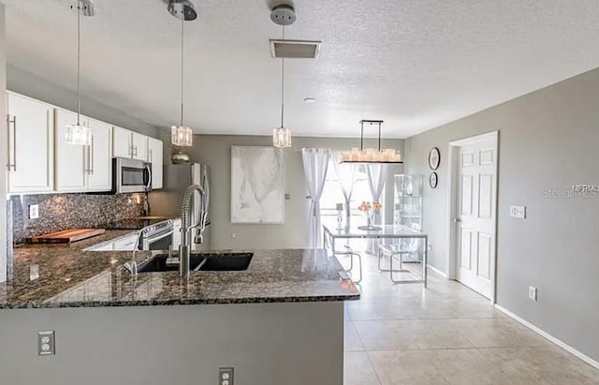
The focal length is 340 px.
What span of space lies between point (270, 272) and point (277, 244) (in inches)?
183

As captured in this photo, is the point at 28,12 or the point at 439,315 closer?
the point at 28,12

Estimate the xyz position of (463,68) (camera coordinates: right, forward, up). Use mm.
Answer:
(1309, 2744, 984)

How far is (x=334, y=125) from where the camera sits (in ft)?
17.9

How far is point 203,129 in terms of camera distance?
6.01m

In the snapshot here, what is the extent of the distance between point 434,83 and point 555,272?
2020 millimetres

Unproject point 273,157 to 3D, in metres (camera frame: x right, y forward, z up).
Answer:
(-0.49, 6.55, 0.66)

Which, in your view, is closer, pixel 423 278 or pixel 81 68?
pixel 81 68

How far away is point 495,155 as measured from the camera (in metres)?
4.00

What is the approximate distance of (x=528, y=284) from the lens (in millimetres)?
3443

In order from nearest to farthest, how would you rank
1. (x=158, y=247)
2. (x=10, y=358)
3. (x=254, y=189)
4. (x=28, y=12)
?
1. (x=10, y=358)
2. (x=28, y=12)
3. (x=158, y=247)
4. (x=254, y=189)

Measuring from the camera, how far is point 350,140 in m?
6.73

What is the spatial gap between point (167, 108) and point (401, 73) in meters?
2.98

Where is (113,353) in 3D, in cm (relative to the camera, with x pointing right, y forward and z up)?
(-88, 162, -76)

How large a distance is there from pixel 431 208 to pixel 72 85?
518 centimetres

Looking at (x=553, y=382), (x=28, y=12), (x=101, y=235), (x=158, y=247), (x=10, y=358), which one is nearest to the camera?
(x=10, y=358)

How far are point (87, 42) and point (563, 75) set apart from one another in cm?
371

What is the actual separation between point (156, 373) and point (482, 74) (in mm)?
3142

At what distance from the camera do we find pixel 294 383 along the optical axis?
1.70 meters

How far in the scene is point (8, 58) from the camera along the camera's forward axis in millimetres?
2703

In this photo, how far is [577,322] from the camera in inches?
113

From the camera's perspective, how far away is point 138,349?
5.36 feet

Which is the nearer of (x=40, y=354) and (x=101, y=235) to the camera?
(x=40, y=354)
